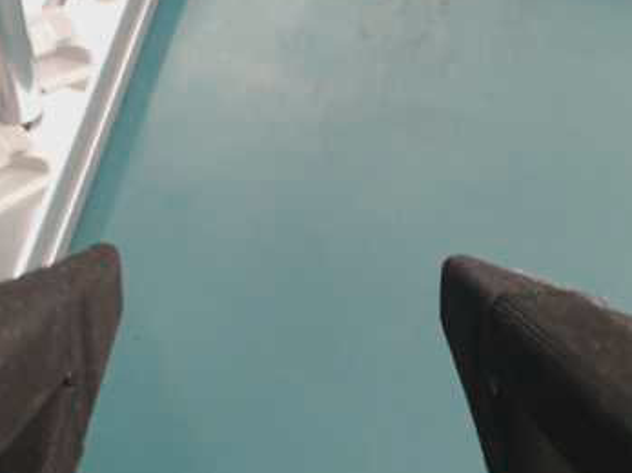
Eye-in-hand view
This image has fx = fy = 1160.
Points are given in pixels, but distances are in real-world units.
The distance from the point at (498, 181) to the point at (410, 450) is 77 mm.
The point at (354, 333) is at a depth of 273 mm.
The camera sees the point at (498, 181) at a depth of 298 mm.
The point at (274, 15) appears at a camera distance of 318 mm.
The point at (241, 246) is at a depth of 282 mm.
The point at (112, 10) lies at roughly 274 mm from the camera.
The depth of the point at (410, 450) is 261 mm.
